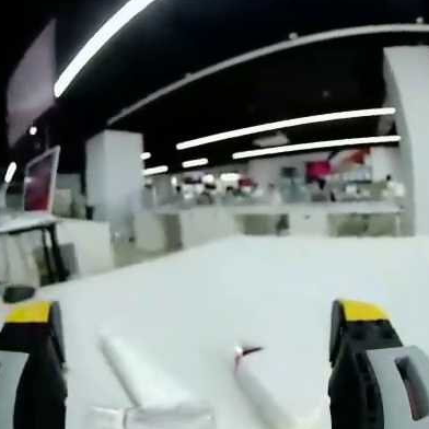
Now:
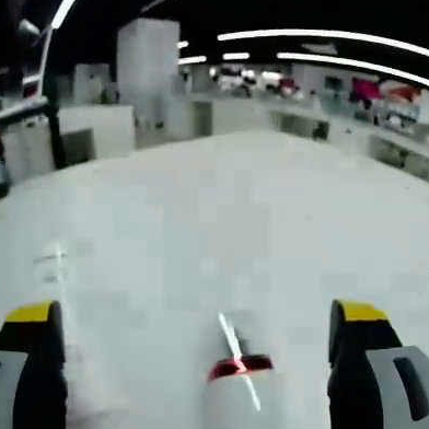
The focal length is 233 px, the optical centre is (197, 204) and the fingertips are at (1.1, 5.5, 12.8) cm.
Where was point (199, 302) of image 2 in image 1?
[205, 359]
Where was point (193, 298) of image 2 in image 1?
[199, 357]
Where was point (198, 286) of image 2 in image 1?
[202, 349]
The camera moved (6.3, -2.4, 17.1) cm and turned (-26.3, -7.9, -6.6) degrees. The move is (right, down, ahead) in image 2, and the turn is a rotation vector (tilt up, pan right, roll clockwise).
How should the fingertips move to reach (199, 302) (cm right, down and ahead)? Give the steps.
Match in image 1: (205, 359)
Lens distortion: too large to triangulate
Depth ≈ 19.8 cm
Right of the camera ≈ 0.2 cm
Down from the camera ≈ 8.9 cm
From the fingertips = (right, down, depth) - fingertips = (0.2, 8.9, 19.8) - (1.1, 5.5, 12.8) = (-0.9, 3.4, 7.0) cm
Is that point where the fingertips would close? no
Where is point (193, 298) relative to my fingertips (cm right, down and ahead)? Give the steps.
Match in image 1: (199, 357)
Lens distortion: too large to triangulate
Depth ≈ 20.2 cm
Right of the camera ≈ -0.4 cm
Down from the camera ≈ 8.6 cm
From the fingertips = (right, down, depth) - fingertips = (-0.4, 8.6, 20.2) - (1.1, 5.5, 12.8) = (-1.5, 3.1, 7.4) cm
Is that point where the fingertips would close? no
